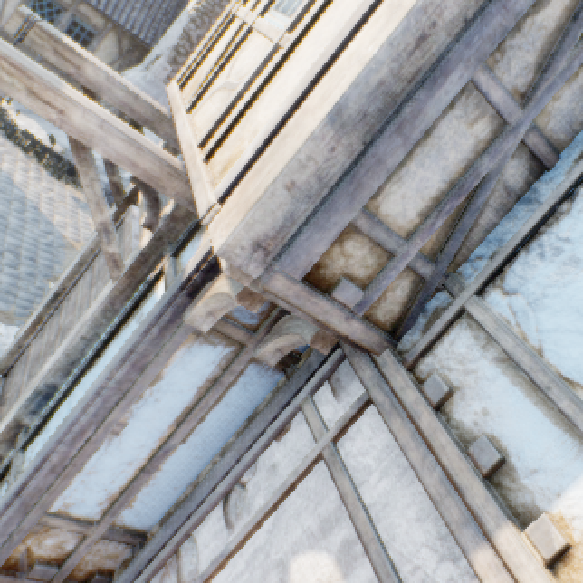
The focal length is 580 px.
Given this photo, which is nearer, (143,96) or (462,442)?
(462,442)

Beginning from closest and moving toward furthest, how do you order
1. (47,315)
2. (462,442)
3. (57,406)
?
(462,442) < (57,406) < (47,315)

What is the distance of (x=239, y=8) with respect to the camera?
5470 mm

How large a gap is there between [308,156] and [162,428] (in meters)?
2.21

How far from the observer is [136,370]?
3814 millimetres

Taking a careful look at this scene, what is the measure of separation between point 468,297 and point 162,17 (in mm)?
17000

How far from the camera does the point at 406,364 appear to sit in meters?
3.19

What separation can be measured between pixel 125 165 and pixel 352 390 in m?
1.98

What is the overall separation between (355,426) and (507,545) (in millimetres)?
1219

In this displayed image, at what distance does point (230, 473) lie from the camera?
400 cm

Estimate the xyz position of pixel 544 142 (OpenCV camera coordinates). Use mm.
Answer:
(1367, -808, 2935)

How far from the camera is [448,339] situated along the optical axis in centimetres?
308

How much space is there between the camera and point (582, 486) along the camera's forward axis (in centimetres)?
218

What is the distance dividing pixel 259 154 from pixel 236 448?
203cm

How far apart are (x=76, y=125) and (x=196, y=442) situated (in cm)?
215

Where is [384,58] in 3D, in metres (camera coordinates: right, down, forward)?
(0.45, -1.06, 2.64)

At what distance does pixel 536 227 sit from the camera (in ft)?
9.53

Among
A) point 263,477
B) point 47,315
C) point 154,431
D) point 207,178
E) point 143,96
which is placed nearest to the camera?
point 207,178

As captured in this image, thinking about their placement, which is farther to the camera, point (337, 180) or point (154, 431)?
point (154, 431)

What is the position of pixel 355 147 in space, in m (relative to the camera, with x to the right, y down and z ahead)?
(0.33, -0.70, 2.82)

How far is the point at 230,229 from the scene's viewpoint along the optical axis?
295 centimetres

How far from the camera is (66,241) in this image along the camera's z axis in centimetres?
1172
